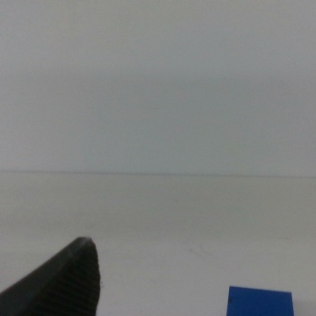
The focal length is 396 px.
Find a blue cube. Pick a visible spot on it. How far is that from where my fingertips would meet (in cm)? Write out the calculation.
Where the fingertips would meet: pixel (218, 267), depth ≈ 11.9 cm
Blue cube: pixel (261, 301), depth ≈ 33.0 cm
Ahead = object depth - fingertip depth = 33.0 - 11.9 = 21.1 cm
Right of the fingertips ≈ 4.9 cm
Down from the fingertips ≈ 8.5 cm
Distance = √(ahead² + right² + down²) = √(21.1² + 4.9² + 8.5²) = 23.3 cm
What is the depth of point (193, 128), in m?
0.642
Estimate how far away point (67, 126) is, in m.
0.651
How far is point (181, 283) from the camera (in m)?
0.404
